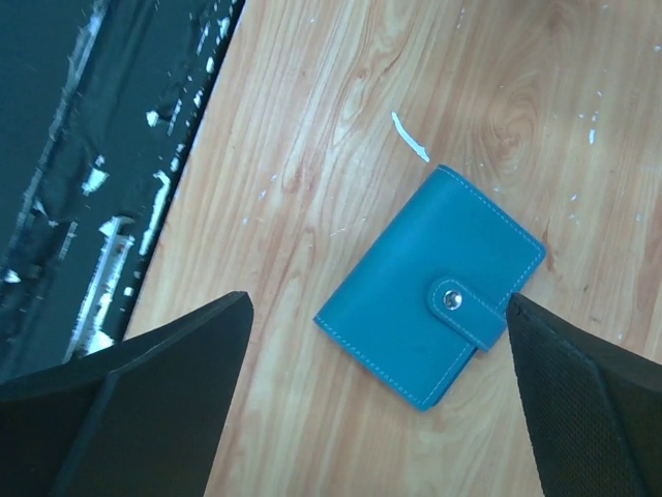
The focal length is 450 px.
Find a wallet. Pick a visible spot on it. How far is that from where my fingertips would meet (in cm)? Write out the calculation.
Where the fingertips would meet: at (373, 304), depth ≈ 14.9 cm
Wallet: at (412, 313), depth ≈ 21.9 cm
Ahead = object depth − fingertip depth = 21.9 − 14.9 = 7.0 cm
Right of the fingertips ≈ 1.6 cm
Down from the fingertips ≈ 1.3 cm
Straight-line distance = √(ahead² + right² + down²) = √(7.0² + 1.6² + 1.3²) = 7.3 cm
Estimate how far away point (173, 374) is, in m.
0.100
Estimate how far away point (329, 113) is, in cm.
24.6
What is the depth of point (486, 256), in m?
0.225
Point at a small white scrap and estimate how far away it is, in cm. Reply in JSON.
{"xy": [399, 128], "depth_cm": 24.9}
